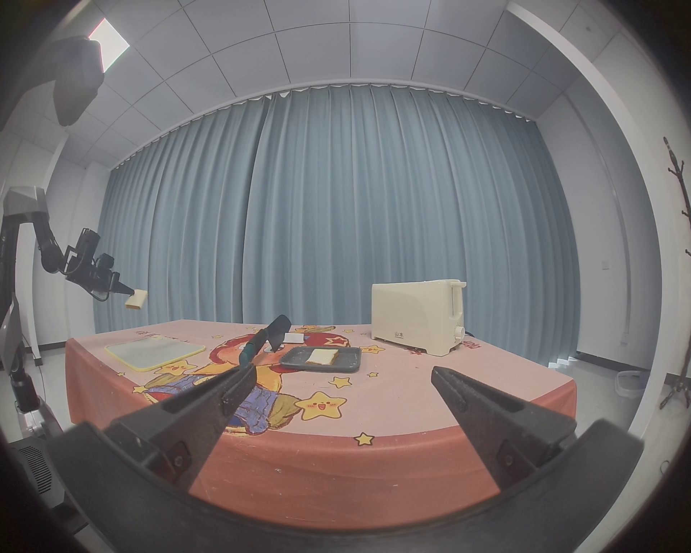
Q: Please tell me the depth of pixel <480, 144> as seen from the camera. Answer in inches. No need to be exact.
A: 49
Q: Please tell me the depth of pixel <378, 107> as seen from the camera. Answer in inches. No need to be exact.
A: 52
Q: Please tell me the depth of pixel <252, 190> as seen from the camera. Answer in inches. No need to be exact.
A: 49
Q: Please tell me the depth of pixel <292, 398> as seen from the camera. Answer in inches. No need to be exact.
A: 9
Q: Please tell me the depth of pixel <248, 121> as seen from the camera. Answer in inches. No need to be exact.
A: 53
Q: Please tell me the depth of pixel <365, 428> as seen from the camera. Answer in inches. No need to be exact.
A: 7
